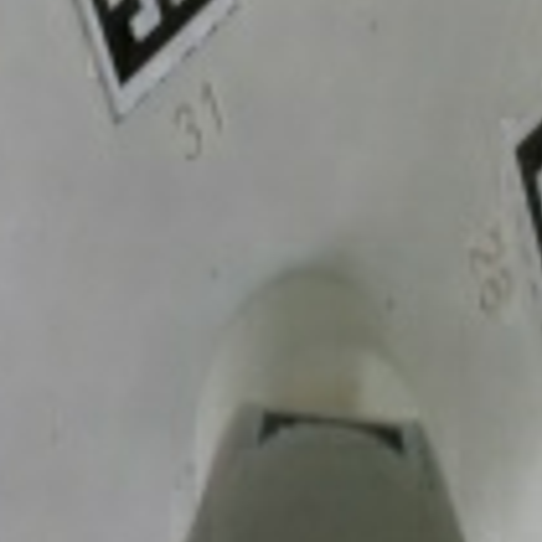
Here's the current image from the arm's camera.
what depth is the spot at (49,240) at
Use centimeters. 15 cm
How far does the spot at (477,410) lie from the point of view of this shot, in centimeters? 17 cm
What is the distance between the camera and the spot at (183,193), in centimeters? 15 cm
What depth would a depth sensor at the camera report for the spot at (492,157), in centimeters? 16 cm
